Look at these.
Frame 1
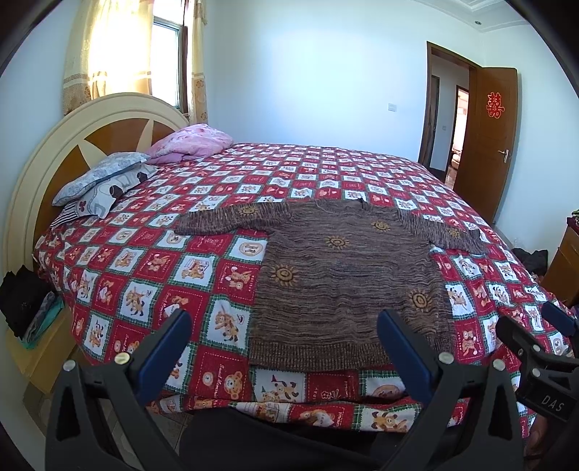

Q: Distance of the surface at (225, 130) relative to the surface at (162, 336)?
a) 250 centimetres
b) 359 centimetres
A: a
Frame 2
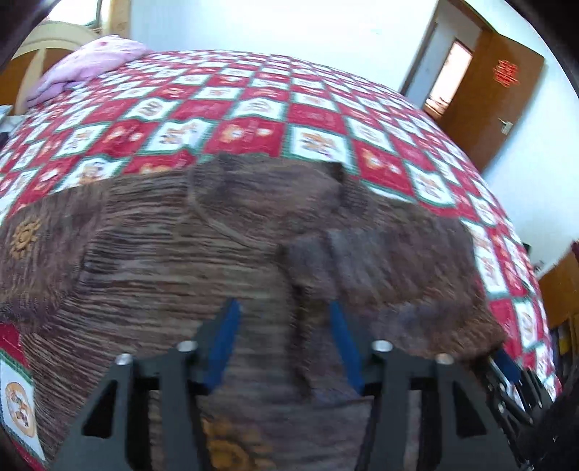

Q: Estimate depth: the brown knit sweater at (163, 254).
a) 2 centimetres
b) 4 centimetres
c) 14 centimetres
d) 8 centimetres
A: c
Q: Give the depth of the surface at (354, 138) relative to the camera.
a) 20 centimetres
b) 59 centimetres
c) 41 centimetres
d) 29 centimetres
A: d
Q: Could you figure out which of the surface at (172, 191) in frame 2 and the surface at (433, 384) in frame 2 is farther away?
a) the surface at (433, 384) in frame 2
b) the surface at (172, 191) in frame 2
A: b
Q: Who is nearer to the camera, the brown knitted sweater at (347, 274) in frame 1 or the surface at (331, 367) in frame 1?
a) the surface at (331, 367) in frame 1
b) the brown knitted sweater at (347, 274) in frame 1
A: a
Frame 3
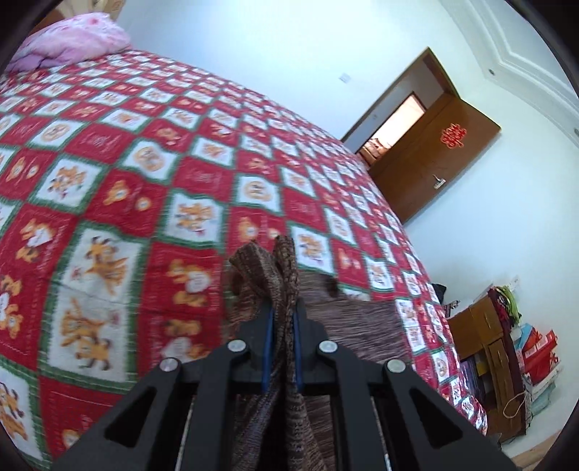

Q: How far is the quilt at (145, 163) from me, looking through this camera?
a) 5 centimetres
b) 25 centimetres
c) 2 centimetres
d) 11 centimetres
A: b
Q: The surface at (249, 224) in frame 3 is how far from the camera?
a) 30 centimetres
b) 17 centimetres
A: a
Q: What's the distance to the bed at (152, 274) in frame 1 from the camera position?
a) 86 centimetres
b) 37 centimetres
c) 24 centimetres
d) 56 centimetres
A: b
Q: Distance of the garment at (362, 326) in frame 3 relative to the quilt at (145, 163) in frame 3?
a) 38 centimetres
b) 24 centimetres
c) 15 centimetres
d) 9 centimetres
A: a
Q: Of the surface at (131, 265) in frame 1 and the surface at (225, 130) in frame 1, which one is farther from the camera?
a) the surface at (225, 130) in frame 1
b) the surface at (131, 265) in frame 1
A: a
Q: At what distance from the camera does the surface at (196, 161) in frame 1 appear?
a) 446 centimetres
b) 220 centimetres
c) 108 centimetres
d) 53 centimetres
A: c
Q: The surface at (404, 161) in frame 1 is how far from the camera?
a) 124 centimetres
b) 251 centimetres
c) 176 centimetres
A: a
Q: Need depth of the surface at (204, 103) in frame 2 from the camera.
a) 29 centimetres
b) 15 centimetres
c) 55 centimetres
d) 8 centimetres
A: a
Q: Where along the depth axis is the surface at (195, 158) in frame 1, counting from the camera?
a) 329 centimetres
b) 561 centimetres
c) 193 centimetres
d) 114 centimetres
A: d
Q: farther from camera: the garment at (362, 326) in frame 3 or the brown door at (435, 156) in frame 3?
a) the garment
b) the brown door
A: b
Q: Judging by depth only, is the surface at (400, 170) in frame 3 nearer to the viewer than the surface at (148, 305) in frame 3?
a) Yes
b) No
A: b
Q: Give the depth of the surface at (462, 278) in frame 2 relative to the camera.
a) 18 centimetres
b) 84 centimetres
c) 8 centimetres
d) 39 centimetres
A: a
